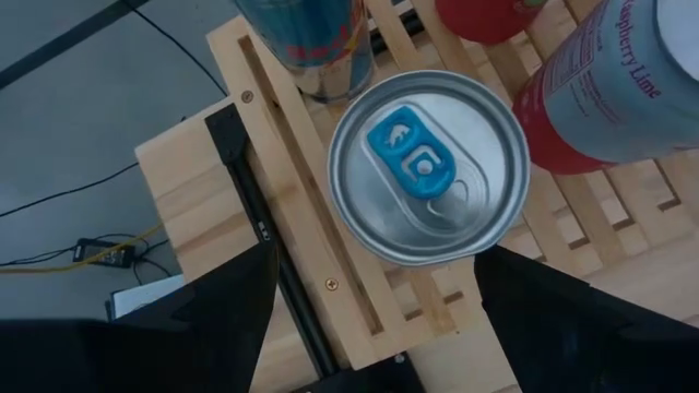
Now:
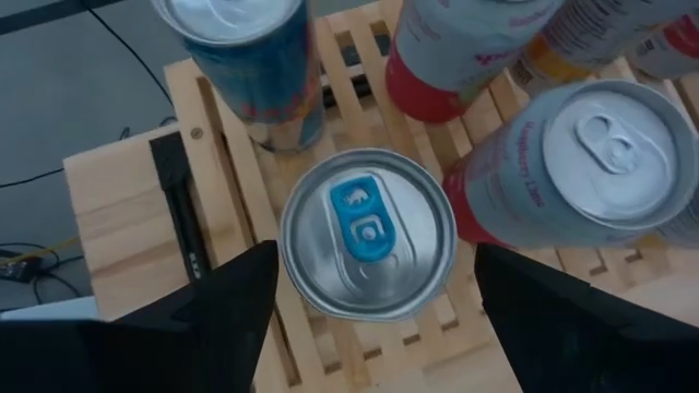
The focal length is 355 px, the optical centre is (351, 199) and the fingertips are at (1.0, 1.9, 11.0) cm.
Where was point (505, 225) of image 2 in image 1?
[600, 135]
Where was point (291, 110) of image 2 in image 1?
[338, 46]
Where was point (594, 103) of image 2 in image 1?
out of view
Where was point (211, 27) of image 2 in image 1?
out of view
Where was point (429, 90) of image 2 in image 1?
[490, 1]
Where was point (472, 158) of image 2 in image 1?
[550, 66]
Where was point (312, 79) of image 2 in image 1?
[358, 9]
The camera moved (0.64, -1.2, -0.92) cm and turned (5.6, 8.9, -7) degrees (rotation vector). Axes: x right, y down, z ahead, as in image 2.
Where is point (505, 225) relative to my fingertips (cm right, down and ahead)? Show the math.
Same point in image 1: (600, 135)
Lens distortion: small
Corrected for the turn = (600, 135) rotated by (-5.6, -8.9, 7) degrees = (527, 199)
Shift in y = 199 − 225 = -26 px
Pixels from centre = 199 − 199 = 0 px
Depth = (focal length × move down − pixels from centre × move ahead) / shift = (355 × (-1.2) − 0 × (-0.92)) / (-26) = (-426 − 0) / (-26) = -426 / (-26) = 16.4 cm
Right of the camera = (x − centre x) × depth / focal length = (505 − 351) × 16.4 / 355 = 7.1 cm
Down from the camera = (y − centre y) × depth / focal length = (225 − 199) × 16.4 / 355 = 1.2 cm
Offset = (right, down, depth) − fingertips = (7.1, 1.2, 16.4) − (1.0, 1.9, 11.0) = (6.1, -0.7, 5.4) cm
If I closed now, would that point be between the fingertips? no
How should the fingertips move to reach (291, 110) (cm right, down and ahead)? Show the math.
Same point in image 1: (338, 46)
Lens distortion: small
Corrected for the turn = (338, 46) rotated by (-5.6, -8.9, 7) degrees = (300, 80)
Shift in y = 80 − 110 = -30 px
Pixels from centre = 80 − 199 = -119 px
Depth = (focal length × move down − pixels from centre × move ahead) / shift = (355 × (-1.2) − (-119) × (-0.92)) / (-30) = (-426 − 109.48) / (-30) = -535.48 / (-30) = 17.8 cm
Right of the camera = (x − centre x) × depth / focal length = (291 − 351) × 17.8 / 355 = -3.0 cm
Down from the camera = (y − centre y) × depth / focal length = (110 − 199) × 17.8 / 355 = -4.5 cm
Offset = (right, down, depth) − fingertips = (-3.0, -4.5, 17.8) − (1.0, 1.9, 11.0) = (-4.0, -6.4, 6.8) cm
If I closed now, would that point be between the fingertips? no
